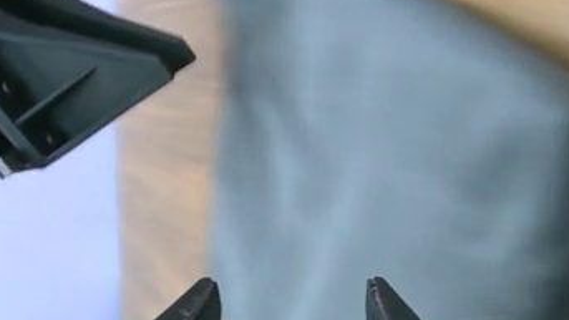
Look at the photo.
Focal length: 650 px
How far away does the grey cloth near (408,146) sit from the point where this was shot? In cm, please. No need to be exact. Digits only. 23
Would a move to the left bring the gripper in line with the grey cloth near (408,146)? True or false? False
